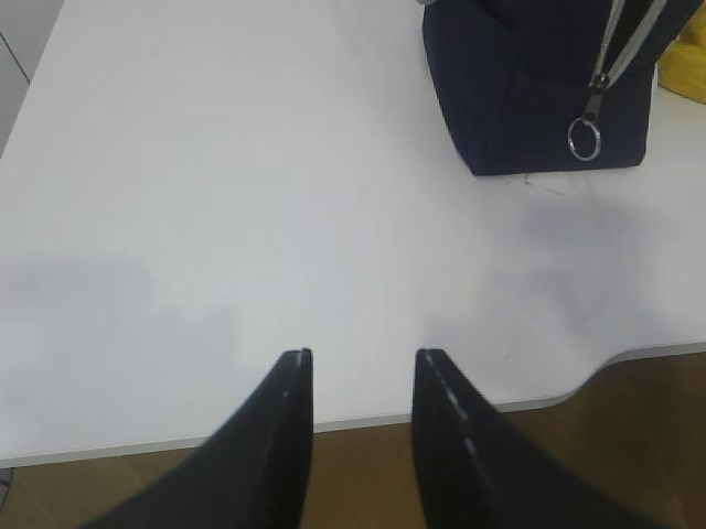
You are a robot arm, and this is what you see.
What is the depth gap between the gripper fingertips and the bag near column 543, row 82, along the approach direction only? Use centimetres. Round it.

28 cm.

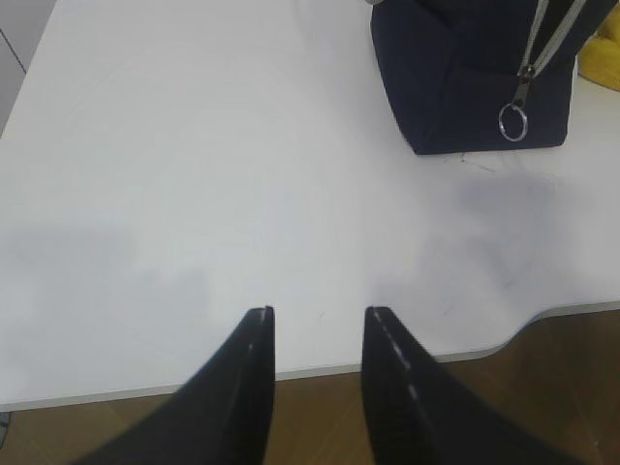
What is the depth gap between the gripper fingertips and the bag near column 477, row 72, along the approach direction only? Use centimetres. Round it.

28 cm.

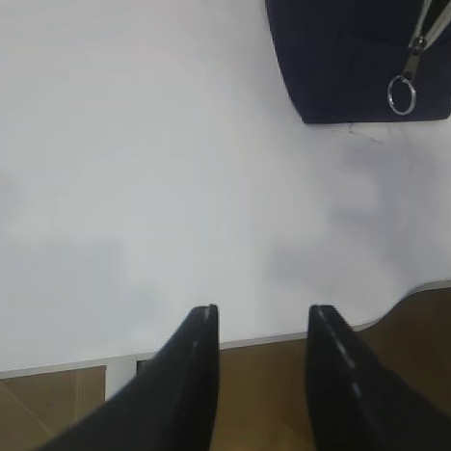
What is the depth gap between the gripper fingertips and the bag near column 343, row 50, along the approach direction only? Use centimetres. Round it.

28 cm.

